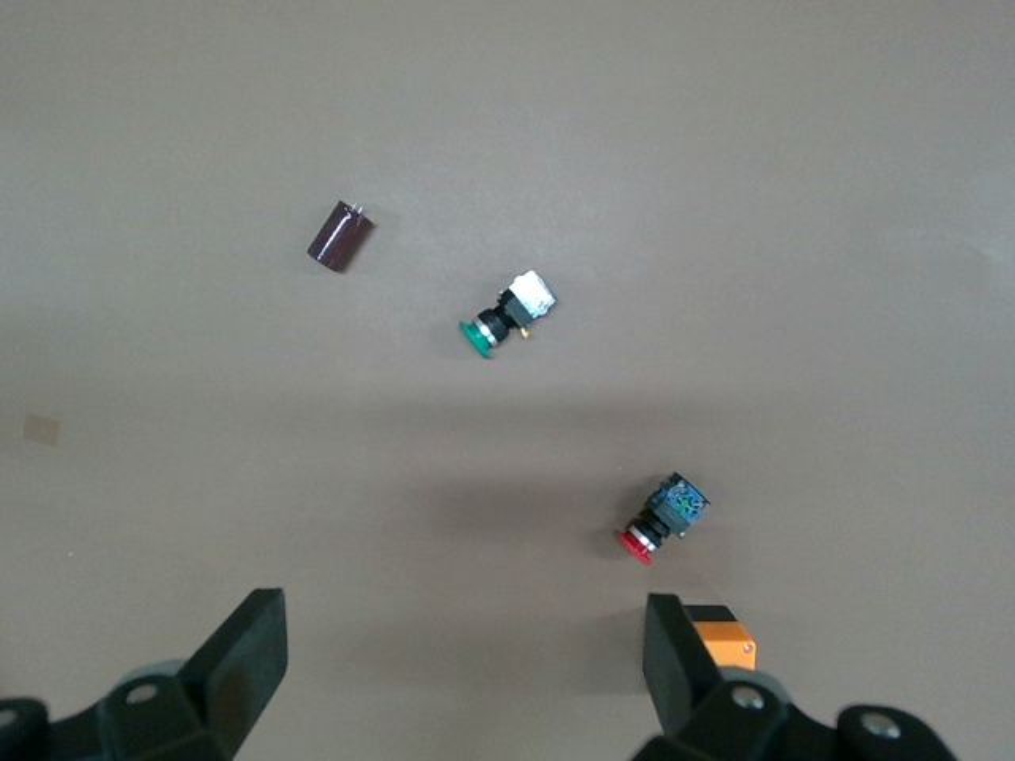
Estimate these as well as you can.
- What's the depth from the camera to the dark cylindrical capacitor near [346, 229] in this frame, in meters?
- Approx. 0.494m
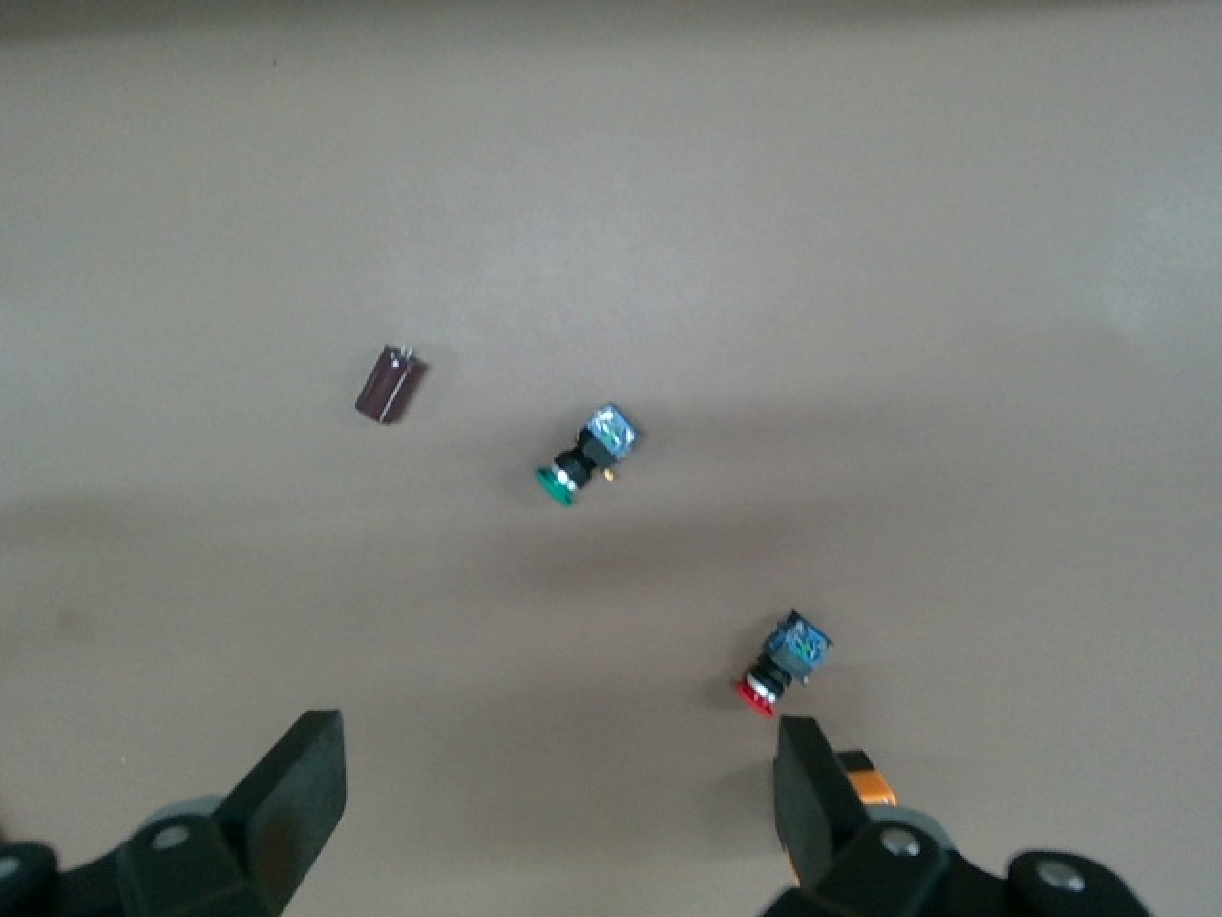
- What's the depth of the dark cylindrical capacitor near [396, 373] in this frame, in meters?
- Approx. 0.523m
